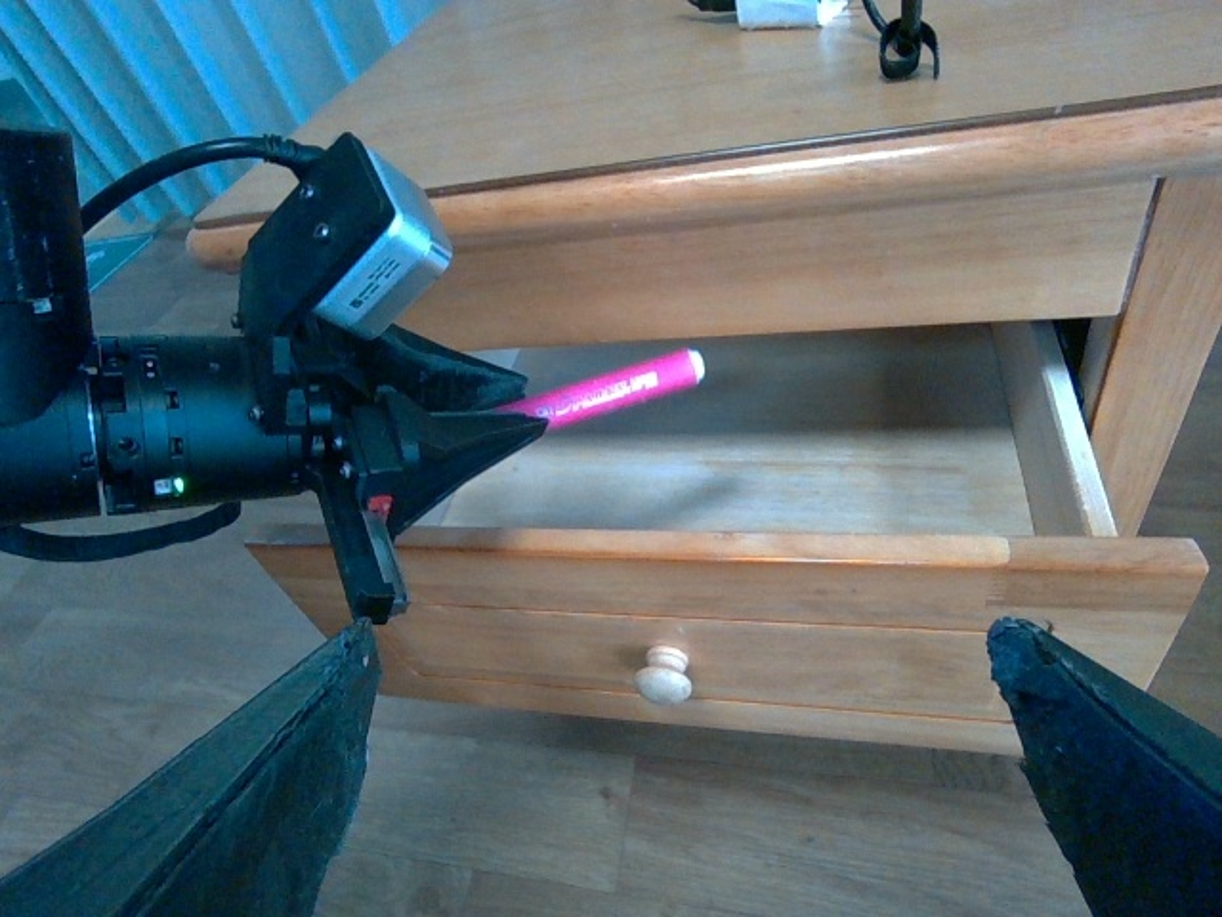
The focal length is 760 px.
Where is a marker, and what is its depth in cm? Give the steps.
Pixel: (611, 386)
Edges: (537, 416), (704, 362)
Span in pixels = √((704 − 537)² + (416 − 362)²) = 176 px
True span ≈ 7.5 cm
Distance from the camera = focal length × true span ÷ span in pixels = 760 × 7.5 ÷ 176 = 32.4 cm
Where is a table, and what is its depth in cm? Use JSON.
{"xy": [671, 113], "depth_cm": 33.1}
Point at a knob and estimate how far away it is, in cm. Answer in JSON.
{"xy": [663, 675], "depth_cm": 31.4}
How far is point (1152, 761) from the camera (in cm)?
7.2
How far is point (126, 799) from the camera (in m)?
0.07
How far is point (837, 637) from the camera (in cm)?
29.5
